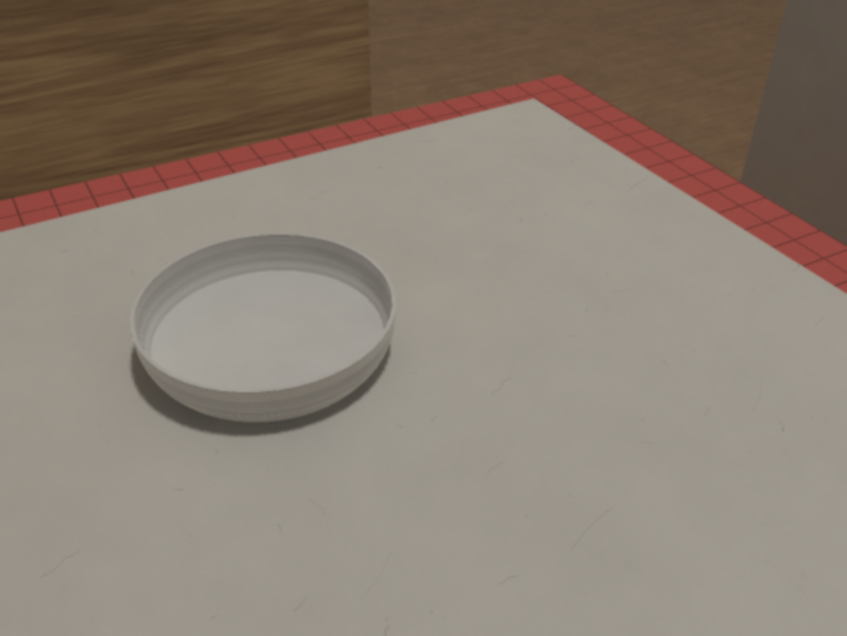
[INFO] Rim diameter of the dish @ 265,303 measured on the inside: 10.4 cm
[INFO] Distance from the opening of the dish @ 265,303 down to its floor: 1.8 cm
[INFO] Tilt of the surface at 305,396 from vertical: 6 deg
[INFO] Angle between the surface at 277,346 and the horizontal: 0 deg
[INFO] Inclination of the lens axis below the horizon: 38 deg
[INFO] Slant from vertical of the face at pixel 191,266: 6 deg
